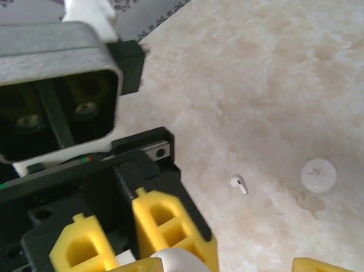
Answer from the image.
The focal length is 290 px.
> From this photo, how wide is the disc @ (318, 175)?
To grasp the disc @ (318, 175), the gripper must open about 4.8 cm.
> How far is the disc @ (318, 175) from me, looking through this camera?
The photo places the disc @ (318, 175) at a depth of 39.3 cm.
